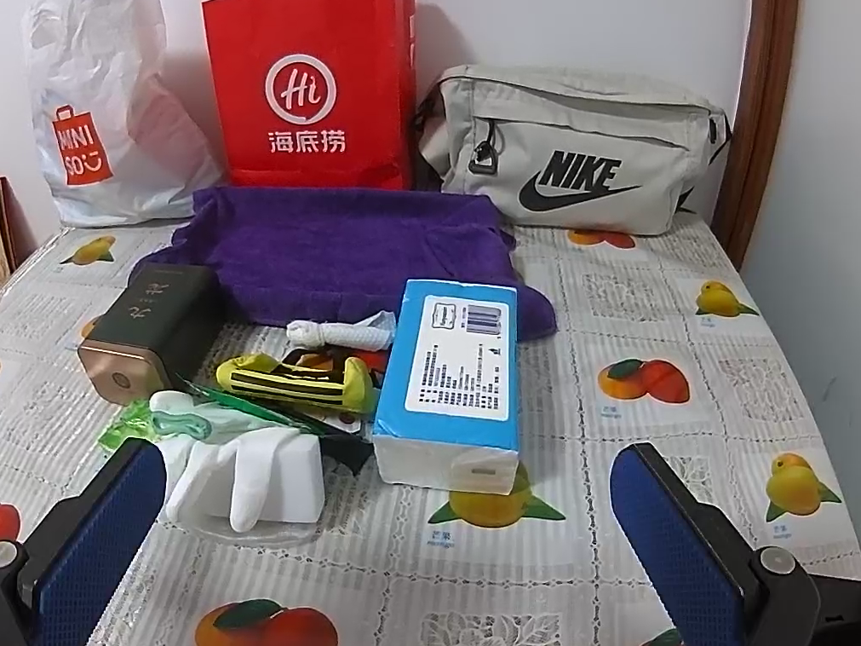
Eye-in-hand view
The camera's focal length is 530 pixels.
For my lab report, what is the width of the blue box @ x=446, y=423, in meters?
Approximately 0.087 m.
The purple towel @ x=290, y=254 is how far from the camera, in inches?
It's about 22.3 in away.
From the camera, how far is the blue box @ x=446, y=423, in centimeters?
Approximately 30.9 cm.
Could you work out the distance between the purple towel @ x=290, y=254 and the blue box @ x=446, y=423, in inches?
I'd say 12.5 in.
